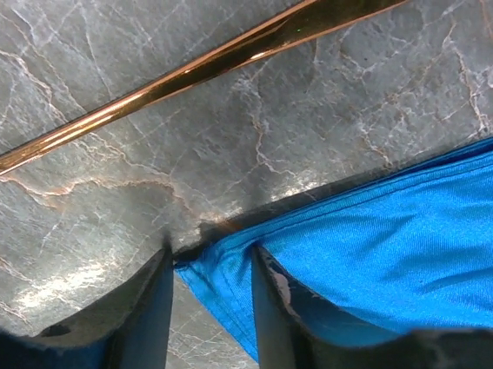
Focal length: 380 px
Q1. Quick one: fingertip distance to the napkin at x=432, y=235 in inches? Roughly is fine. Leave out the unit.
A1. 3

Q2. Tell me the gap between the fingertips and the fork at x=103, y=114. (Unit: inches) Roughly is fine. Leave out the unit.
A2. 3

